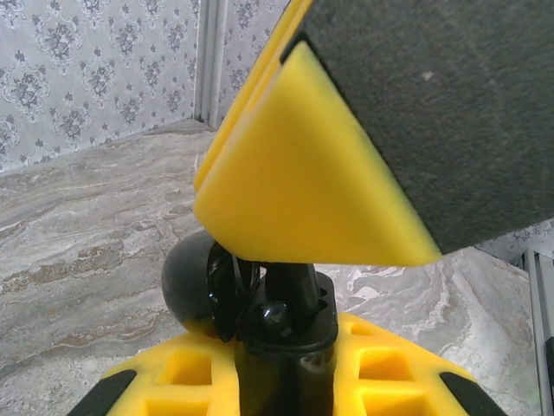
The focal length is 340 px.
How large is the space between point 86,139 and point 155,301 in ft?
1.292

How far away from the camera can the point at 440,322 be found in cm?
41.1

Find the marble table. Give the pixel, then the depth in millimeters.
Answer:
[87, 234], 416 millimeters

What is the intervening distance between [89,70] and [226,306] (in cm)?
62.8

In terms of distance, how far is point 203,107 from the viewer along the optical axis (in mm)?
814

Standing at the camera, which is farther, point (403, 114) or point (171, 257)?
point (171, 257)

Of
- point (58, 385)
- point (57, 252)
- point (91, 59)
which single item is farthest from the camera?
point (91, 59)

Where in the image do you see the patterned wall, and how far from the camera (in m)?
(95,78), 0.570 m

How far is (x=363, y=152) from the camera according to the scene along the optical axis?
4.2 cm

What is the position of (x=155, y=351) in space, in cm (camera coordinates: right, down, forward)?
(-2.5, 2.9, 6.7)

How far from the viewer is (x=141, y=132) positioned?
27.67 inches

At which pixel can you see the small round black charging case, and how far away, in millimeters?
(194,286), 62 millimeters

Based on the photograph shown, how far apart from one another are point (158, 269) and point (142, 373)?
35.5 cm

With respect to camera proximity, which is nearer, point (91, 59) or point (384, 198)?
point (384, 198)

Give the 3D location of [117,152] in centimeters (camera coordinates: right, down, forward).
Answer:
(-28.5, -9.8, 58.8)

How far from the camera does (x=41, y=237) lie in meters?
0.397

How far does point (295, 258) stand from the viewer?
59mm

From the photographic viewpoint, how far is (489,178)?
0.043 m

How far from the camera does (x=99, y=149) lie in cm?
58.4

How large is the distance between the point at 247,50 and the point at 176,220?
0.439m
